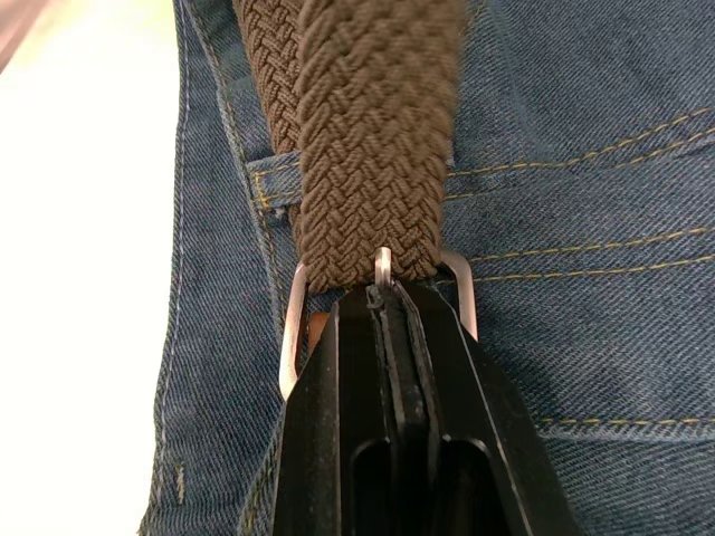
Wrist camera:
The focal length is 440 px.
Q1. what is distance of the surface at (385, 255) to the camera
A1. around 86 mm

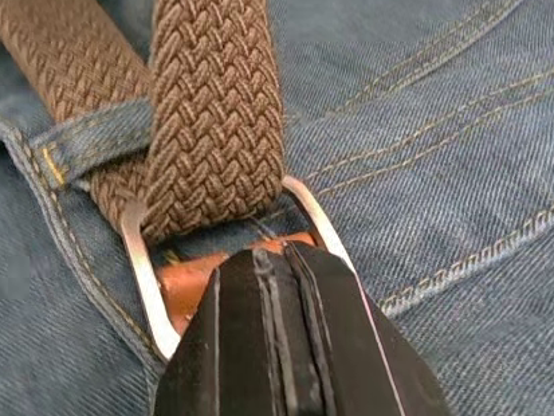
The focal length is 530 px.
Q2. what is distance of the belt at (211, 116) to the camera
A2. around 99 mm

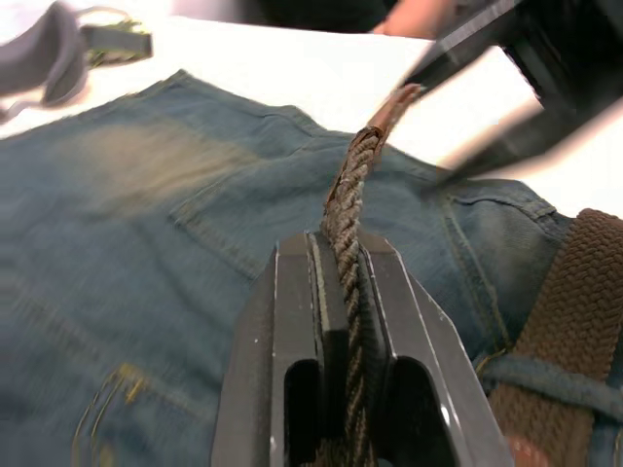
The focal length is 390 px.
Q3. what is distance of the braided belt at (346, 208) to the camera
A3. around 79 mm

